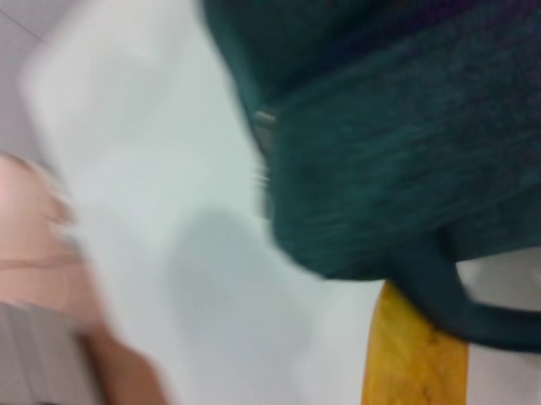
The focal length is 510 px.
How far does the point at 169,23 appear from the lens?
1.728 feet

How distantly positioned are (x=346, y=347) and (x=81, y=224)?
0.288 meters

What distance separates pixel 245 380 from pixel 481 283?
0.511ft

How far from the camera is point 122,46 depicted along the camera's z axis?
55.5 cm

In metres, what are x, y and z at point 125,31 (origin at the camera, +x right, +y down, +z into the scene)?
(-0.164, -0.189, 0.563)

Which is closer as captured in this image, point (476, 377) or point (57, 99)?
point (476, 377)

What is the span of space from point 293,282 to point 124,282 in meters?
0.156

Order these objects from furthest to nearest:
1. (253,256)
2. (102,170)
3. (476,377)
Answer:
1. (102,170)
2. (253,256)
3. (476,377)

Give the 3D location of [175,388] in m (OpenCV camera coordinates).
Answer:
(-0.069, 0.126, 0.352)

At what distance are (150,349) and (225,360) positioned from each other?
0.221ft

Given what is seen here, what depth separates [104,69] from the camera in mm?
556

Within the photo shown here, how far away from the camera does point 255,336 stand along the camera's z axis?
1.105ft

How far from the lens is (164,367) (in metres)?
0.364

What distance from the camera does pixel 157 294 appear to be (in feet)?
1.291

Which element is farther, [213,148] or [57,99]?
[57,99]

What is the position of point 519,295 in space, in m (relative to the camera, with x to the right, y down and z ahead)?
(0.125, 0.047, 0.266)

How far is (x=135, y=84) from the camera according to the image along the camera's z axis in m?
0.517

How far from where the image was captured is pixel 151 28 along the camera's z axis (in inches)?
21.24

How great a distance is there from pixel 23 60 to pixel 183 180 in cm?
114.4

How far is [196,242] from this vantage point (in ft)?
1.292

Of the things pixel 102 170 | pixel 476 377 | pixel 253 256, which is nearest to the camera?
pixel 476 377

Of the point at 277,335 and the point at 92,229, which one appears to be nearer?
the point at 277,335

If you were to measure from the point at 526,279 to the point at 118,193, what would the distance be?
0.340 m
